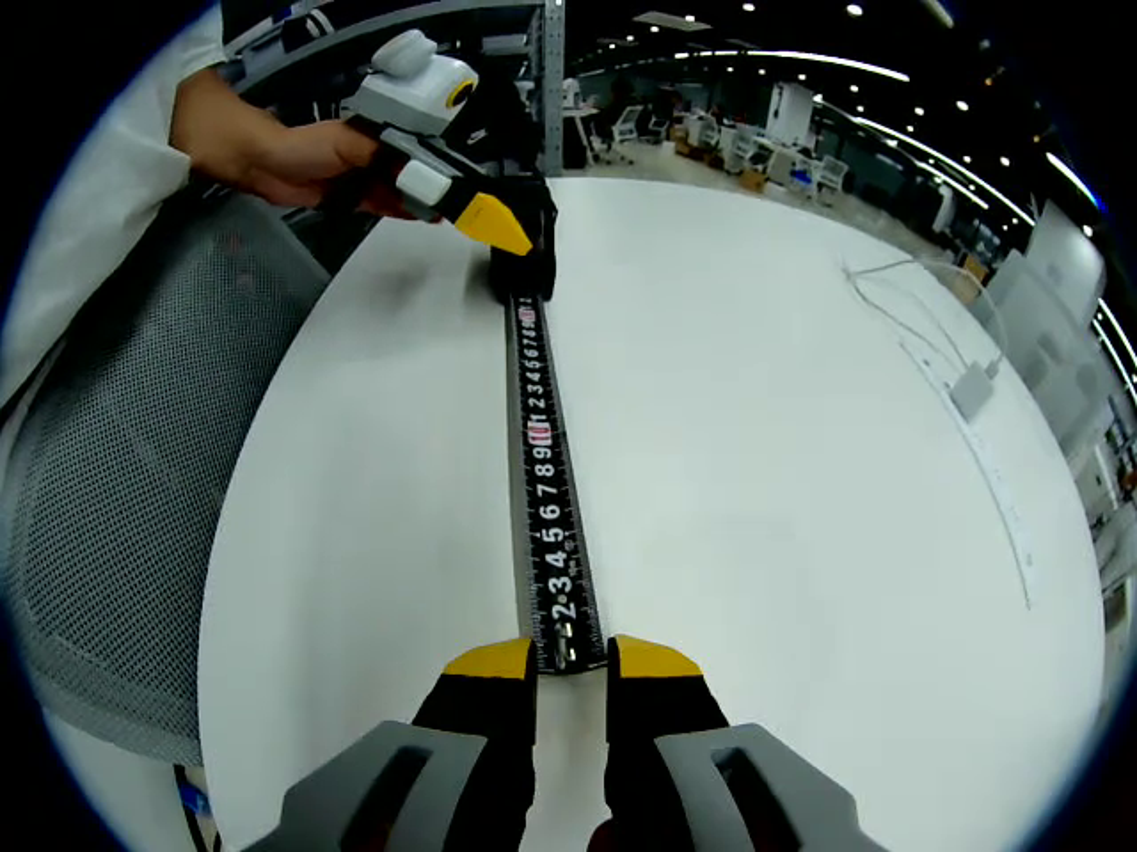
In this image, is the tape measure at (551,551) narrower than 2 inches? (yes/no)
yes
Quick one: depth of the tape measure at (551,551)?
14.0 centimetres
